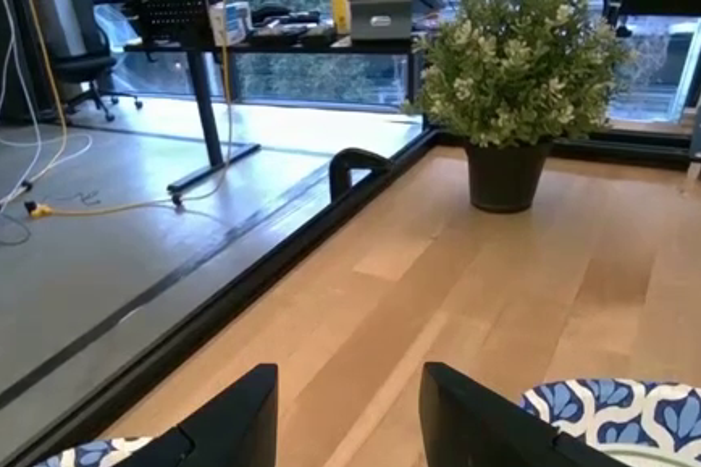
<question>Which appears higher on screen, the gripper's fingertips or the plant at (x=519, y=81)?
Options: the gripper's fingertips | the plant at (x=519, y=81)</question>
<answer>the plant at (x=519, y=81)</answer>
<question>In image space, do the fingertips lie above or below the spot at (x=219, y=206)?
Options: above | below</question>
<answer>below</answer>
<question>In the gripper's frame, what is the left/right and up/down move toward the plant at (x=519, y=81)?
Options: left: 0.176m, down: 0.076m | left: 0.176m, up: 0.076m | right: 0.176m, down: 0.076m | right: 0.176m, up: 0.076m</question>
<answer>right: 0.176m, up: 0.076m</answer>
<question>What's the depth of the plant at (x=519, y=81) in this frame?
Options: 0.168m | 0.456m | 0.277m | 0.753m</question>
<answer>0.456m</answer>
